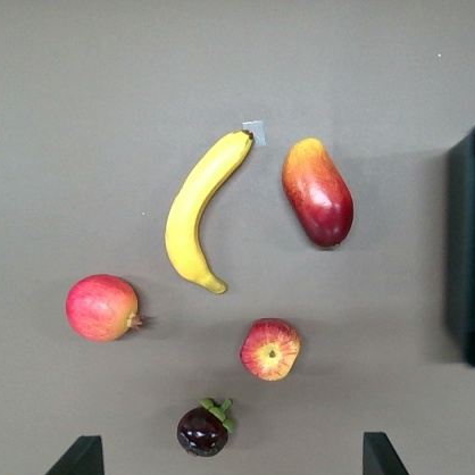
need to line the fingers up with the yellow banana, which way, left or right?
Left
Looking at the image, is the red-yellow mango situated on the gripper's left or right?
Right
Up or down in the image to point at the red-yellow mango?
Up
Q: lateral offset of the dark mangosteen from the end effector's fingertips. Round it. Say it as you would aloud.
Six centimetres to the left
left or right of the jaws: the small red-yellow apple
Right
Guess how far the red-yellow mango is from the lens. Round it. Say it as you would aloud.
Forty-seven centimetres
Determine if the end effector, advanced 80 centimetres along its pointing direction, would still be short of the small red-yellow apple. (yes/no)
No
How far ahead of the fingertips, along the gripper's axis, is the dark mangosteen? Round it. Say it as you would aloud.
Thirty-four centimetres
